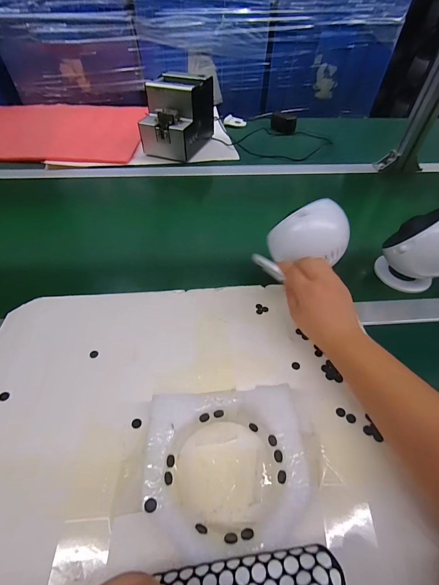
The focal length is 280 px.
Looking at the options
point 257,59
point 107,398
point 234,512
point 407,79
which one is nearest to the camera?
point 234,512

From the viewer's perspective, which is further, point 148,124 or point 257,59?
point 257,59

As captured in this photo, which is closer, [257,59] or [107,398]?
[107,398]

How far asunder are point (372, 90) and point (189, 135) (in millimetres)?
763

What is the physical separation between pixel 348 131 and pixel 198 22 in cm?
58.6

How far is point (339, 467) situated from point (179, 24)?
114.0 cm

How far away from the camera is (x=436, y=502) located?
9.18 inches

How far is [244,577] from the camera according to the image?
0.19 m

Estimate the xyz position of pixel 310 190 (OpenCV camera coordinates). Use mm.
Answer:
(361, -405, 1115)

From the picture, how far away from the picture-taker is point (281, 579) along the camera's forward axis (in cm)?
18.2

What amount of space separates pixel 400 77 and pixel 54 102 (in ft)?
4.37

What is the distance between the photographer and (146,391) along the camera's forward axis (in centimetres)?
32.9

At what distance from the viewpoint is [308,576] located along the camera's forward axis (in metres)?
0.18

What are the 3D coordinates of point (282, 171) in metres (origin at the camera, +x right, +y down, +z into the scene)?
(0.157, -0.305, 0.705)

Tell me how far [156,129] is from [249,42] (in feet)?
1.61

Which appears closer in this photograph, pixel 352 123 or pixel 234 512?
pixel 234 512

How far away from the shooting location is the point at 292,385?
338 mm

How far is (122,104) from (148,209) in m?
0.41

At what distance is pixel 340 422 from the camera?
31.4cm

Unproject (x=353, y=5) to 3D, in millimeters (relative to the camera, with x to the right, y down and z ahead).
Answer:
(394, -844, 825)

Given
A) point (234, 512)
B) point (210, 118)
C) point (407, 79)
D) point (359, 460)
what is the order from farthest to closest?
point (407, 79) > point (210, 118) > point (359, 460) > point (234, 512)

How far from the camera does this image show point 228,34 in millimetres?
849

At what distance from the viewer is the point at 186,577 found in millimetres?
194
